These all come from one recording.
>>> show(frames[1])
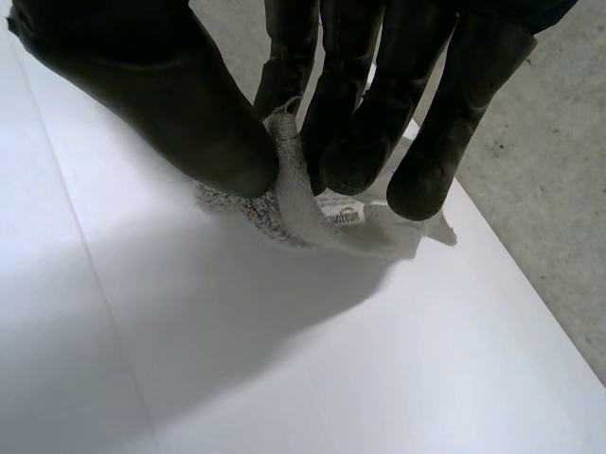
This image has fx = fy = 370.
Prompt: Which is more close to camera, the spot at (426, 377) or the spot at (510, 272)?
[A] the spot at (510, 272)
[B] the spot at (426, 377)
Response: B

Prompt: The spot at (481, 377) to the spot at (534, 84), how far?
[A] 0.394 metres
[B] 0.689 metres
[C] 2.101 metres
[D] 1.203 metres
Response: A

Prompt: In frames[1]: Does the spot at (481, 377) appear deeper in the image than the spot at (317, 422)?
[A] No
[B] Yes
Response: B

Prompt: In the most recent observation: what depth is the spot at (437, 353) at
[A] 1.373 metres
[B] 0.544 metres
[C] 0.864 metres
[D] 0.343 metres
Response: D

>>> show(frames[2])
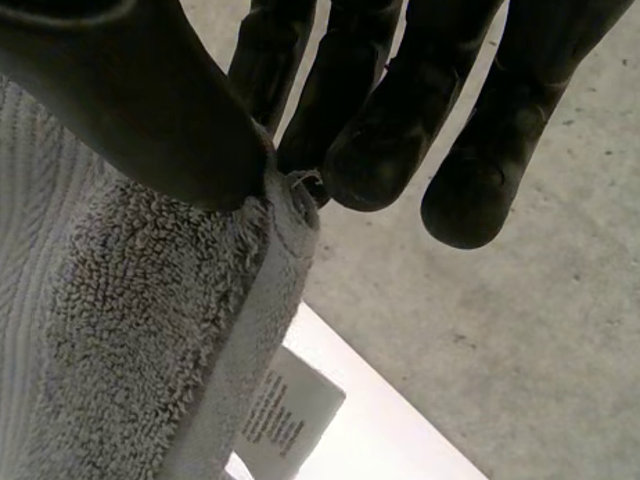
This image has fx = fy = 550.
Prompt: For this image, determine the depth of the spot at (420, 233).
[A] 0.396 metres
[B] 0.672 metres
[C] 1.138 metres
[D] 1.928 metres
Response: B

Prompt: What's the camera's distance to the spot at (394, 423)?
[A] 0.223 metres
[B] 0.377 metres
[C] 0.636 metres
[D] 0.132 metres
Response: C

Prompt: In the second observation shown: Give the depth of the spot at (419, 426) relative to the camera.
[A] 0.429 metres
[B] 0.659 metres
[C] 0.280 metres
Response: B

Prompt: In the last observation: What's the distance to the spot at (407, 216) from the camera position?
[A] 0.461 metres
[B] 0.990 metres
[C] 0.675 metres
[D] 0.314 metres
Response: C

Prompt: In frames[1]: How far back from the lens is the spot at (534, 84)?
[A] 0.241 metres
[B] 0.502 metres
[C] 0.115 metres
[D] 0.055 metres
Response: B

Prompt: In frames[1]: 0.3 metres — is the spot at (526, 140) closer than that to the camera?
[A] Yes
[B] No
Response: B

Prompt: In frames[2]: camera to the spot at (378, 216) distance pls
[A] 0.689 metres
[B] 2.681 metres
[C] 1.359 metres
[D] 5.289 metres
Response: A

